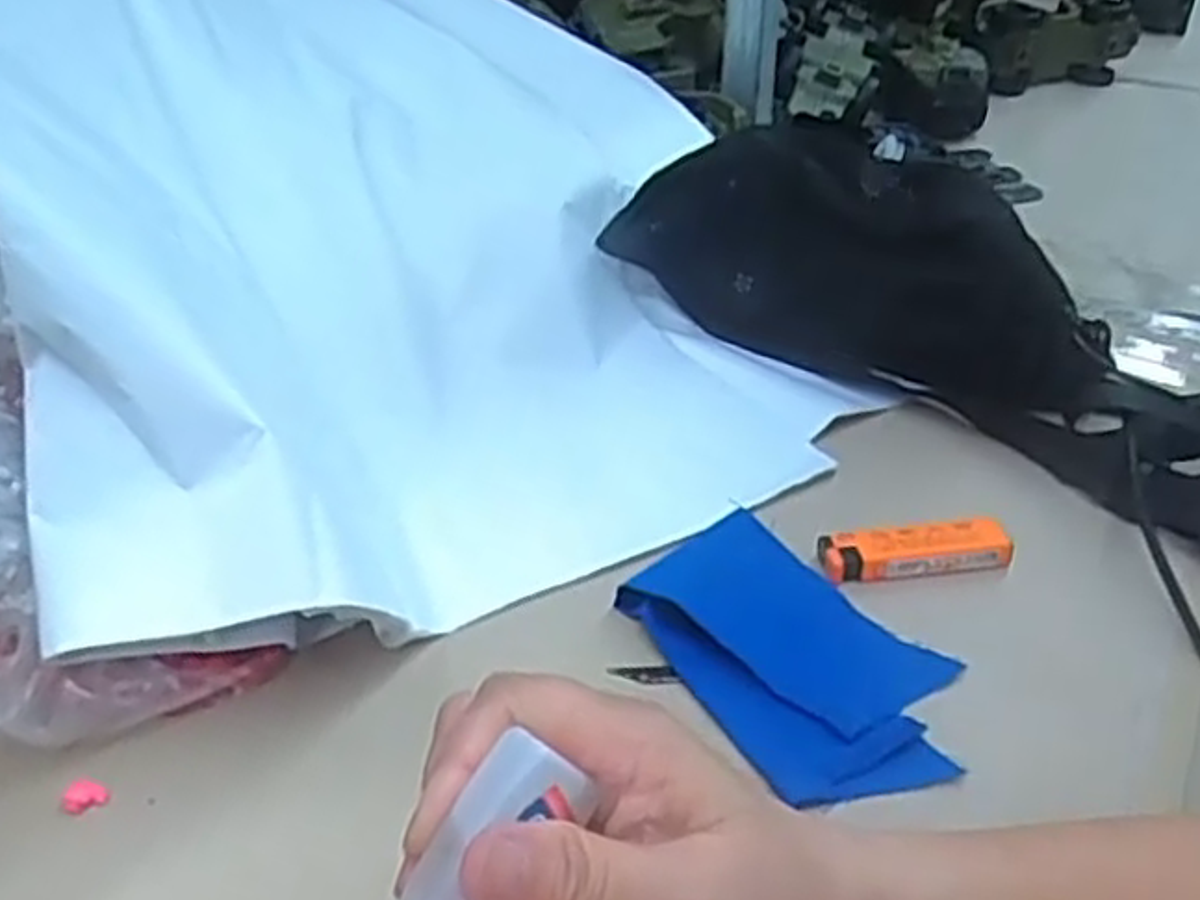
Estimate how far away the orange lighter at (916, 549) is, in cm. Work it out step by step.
Endpoints: (817, 561), (1013, 541)
Physical size: about 8.5 cm
Size in the image = sqrt((1013 - 817)^2 + (561 - 541)^2) = 197 px
Focal length: about 1180 px
Depth = focal length * physical size / size in the image = 1180 * 8.5 / 197 = 50.9 cm
